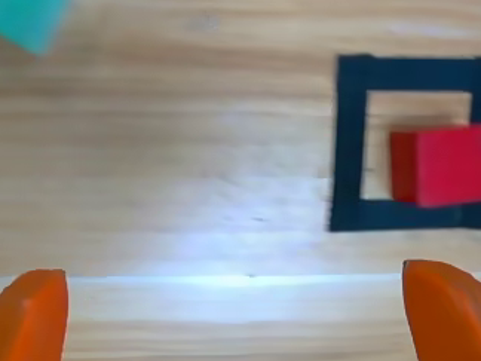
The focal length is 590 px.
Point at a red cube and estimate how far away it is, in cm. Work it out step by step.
Location: (441, 167)
Edge pixels: (438, 128), (445, 205)
Size in the image = √((445 − 438)² + (205 − 128)²) = 77 px
True size ≈ 4.1 cm
Distance = focal length × true size ÷ size in the image = 590 × 4.1 ÷ 77 = 31.4 cm
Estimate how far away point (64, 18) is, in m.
0.316
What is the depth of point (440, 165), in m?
0.309
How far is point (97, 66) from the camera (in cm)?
32.3
